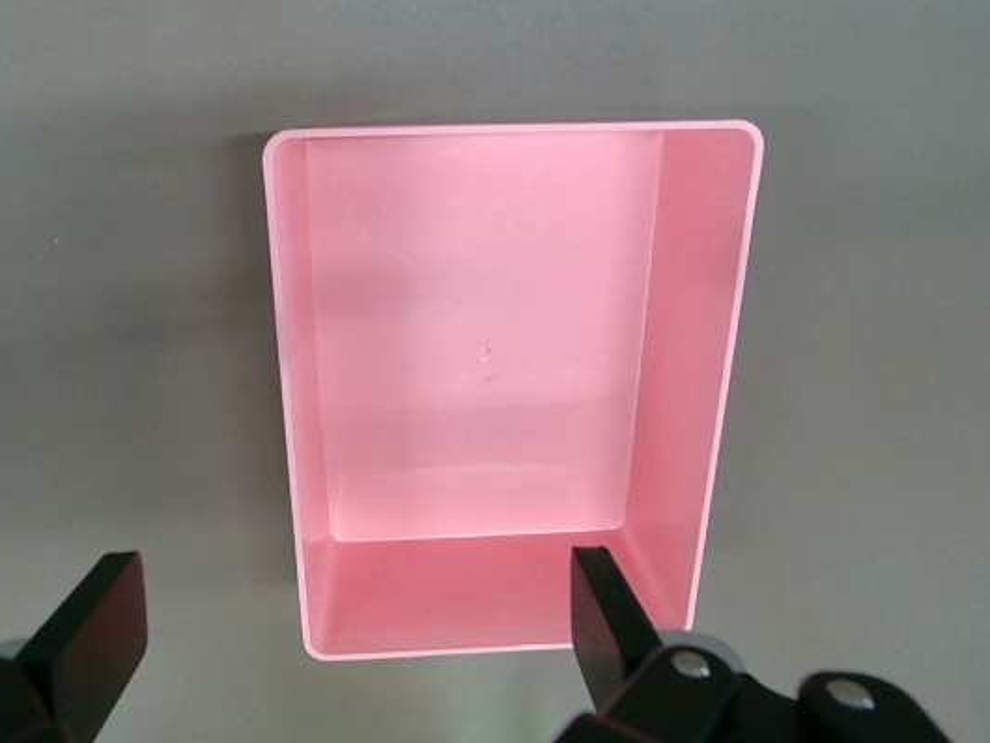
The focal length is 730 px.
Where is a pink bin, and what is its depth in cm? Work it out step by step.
Location: (507, 299)
Edges: (512, 126), (524, 649)
Apparent size = sqrt((524 - 512)^2 + (649 - 126)^2) = 523 px
Actual size ≈ 32.4 cm
Distance = focal length * actual size / apparent size = 730 * 32.4 / 523 = 45.2 cm
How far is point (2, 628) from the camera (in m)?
0.547
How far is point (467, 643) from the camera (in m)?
0.449
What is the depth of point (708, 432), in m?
0.407
